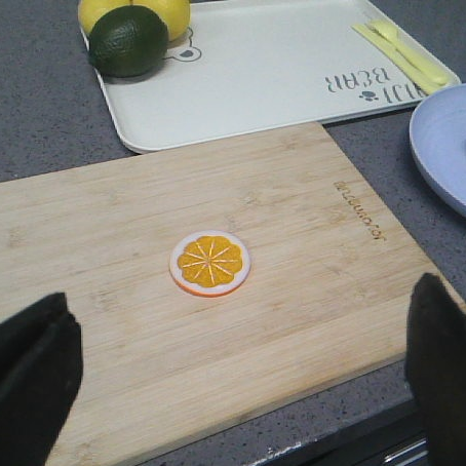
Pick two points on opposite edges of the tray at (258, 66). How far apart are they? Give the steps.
Real size ≈ 32.2 cm
Opposite edges: (102, 89), (370, 45)
Size in the image = √((370 - 102)² + (89 - 45)²) = 272 px
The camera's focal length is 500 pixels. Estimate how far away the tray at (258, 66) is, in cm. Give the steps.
Depth = focal length × real size / size in the image = 500 × 32.2 / 272 = 59.2 cm
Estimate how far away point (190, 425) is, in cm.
28.2
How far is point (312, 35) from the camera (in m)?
0.625
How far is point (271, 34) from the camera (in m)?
0.619
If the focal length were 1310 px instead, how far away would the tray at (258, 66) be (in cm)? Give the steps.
Depth = focal length × real size / size in the image = 1310 × 32.2 / 272 = 155.1 cm
